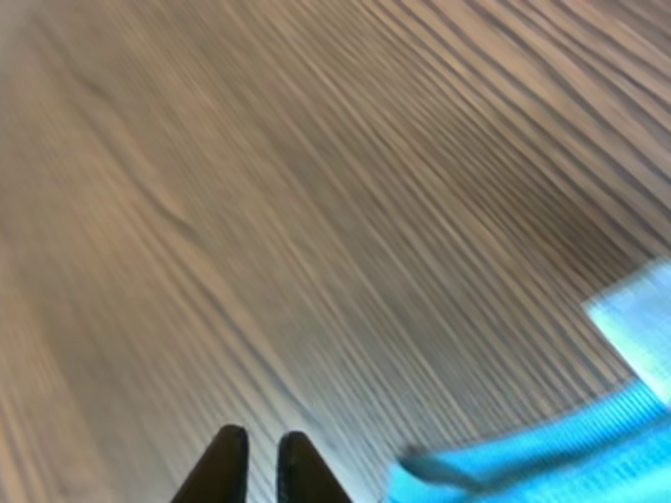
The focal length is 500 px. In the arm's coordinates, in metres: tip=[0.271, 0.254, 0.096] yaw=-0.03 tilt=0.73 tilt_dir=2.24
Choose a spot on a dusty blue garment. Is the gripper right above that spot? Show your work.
Dusty blue garment: at (625, 476)
Going straight down, the gripper lands at: (400, 388)
Error right in the image ≈ 0.069 m
Error up in the image ≈ -0.021 m
Image right, in the arm's axes = (cos(yaw), sin(yaw)) = (cos(-0.03), sin(-0.03)) = (1.000, -0.030)
Image up, in the arm's axes = (-sin(yaw), cos(yaw)) = (0.030, 1.000)
Move = error right * image right + error up * image up = 0.069 * (1.000, -0.030) + (-0.021) * (0.030, 1.000) = (0.068, -0.023) m
Target = tip + move = (0.271, 0.254) + (0.068, -0.023) = (0.339, 0.231) m
Distance to move = sqrt(0.068^2 + (-0.023)^2) = 0.072 m
Lined up (within 0.02 m)? 0.072 >= 0.02, so no
